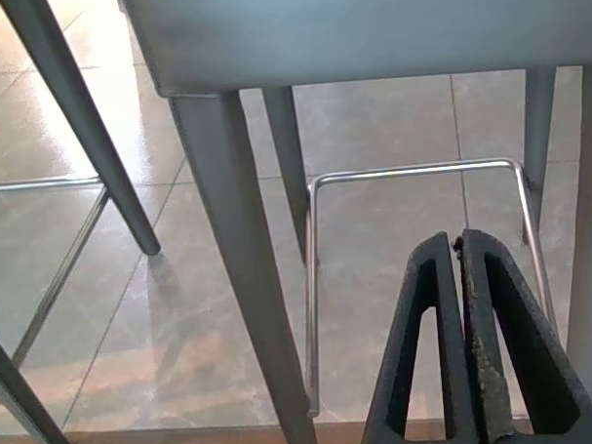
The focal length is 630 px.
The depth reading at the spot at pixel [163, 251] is 1.13 metres.
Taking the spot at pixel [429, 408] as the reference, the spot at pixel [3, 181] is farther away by 0.55 metres.
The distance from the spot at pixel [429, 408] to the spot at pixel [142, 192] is 0.72 metres.
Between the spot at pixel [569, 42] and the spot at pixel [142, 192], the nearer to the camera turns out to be the spot at pixel [569, 42].
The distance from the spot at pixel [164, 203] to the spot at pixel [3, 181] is 0.35 metres.
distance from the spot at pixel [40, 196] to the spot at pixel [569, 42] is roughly 1.12 metres
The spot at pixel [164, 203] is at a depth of 1.24 metres.
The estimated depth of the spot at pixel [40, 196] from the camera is 1.31 metres.
